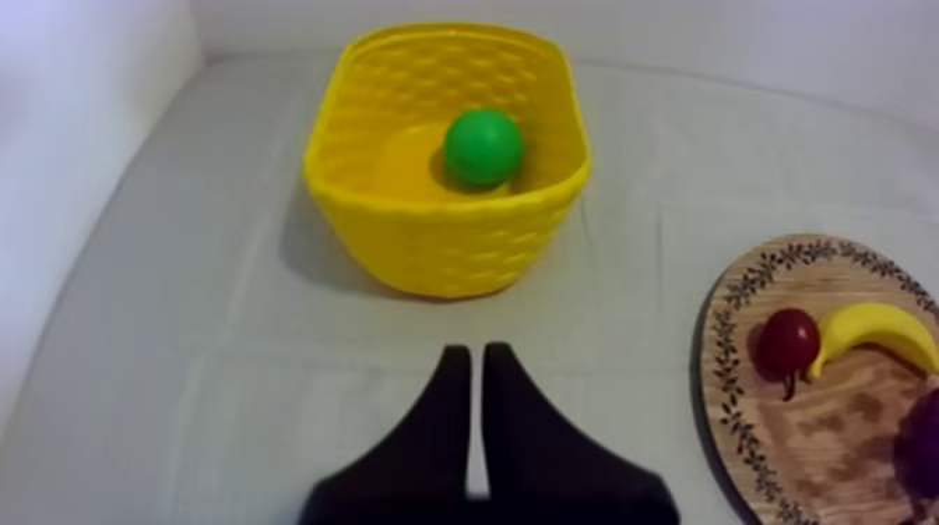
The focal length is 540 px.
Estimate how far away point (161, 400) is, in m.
0.363
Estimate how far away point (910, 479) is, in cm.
30.4
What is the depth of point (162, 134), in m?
0.530
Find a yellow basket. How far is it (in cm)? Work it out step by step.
Location: (445, 243)
Edges: (305, 160), (588, 160)
Apparent size = 588 − 305 = 283 px
Actual size ≈ 19.0 cm
Depth = focal length × actual size ÷ apparent size = 540 × 19.0 ÷ 283 = 36.3 cm
